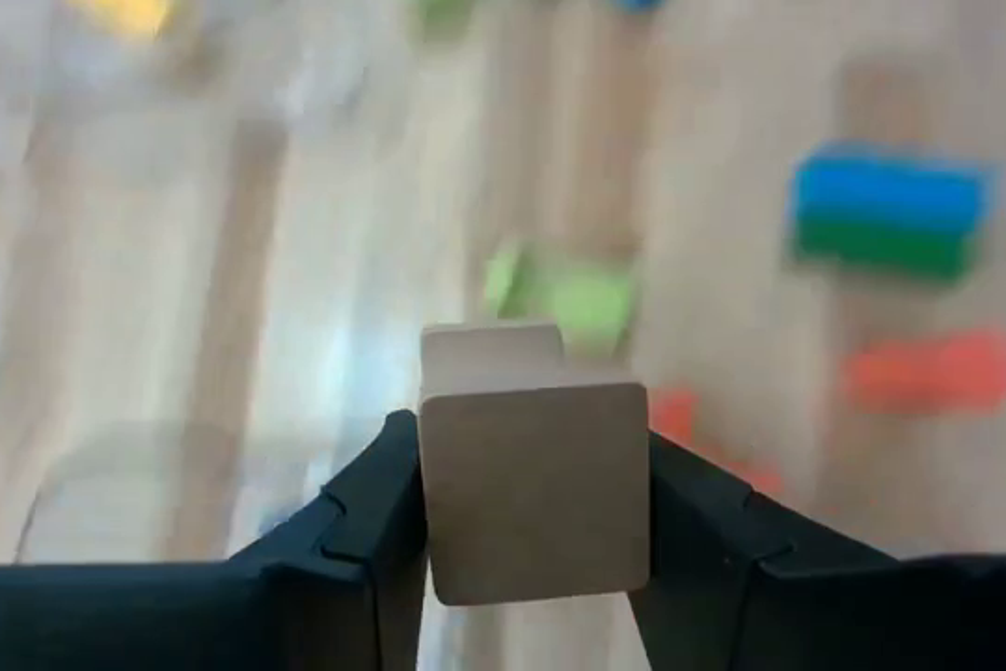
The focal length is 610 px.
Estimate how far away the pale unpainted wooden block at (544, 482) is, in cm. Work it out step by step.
Real span ≈ 3.0 cm
Edges: (425, 493), (648, 473)
Span in the image = √((648 − 425)² + (493 − 473)²) = 224 px
Distance = focal length × real span / span in the image = 610 × 3.0 / 224 = 8.2 cm
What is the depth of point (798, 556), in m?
0.059
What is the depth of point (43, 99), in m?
0.307
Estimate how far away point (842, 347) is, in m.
0.278
